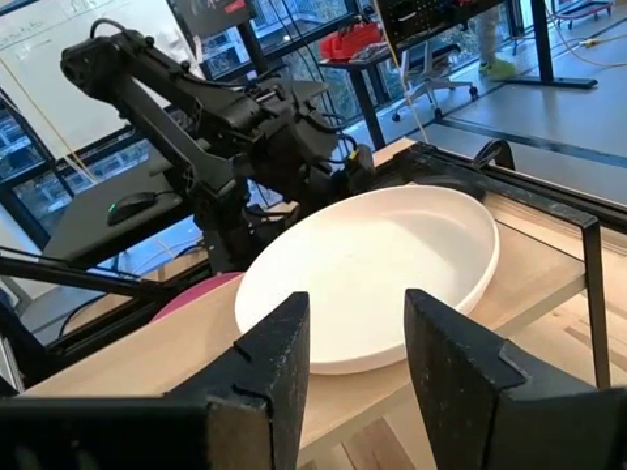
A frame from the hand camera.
- Give an estimate of the distance between the surface at (600, 334) and the white plate at (375, 266).
Options: 29.9 cm | 61.7 cm | 14.4 cm
- 14.4 cm
- Find the depth of the white plate at (375, 266).
Options: 9.0 cm | 16.5 cm | 30.4 cm
- 30.4 cm
- Q: distance between the surface at (517, 132) and the surface at (242, 196)?
Options: 253.2 cm | 88.6 cm | 149.7 cm | 428.0 cm
- 253.2 cm
- depth from camera for the surface at (600, 334)
Options: 25.5 cm | 48.7 cm | 93.0 cm
- 25.5 cm
- What depth does the camera see the surface at (284, 98) at?
Options: 186.0 cm | 101.8 cm | 55.7 cm
- 101.8 cm
- Determine the distance from the surface at (284, 98) to the surface at (497, 169).
Options: 114.5 cm | 56.9 cm
- 56.9 cm
- Which is further off, the surface at (242, 196) or the surface at (69, 119)?
Options: the surface at (242, 196) | the surface at (69, 119)
- the surface at (69, 119)
- Calculate the distance from the surface at (32, 218) to the surface at (69, 119).
Options: 46.0 cm | 85.0 cm
- 85.0 cm
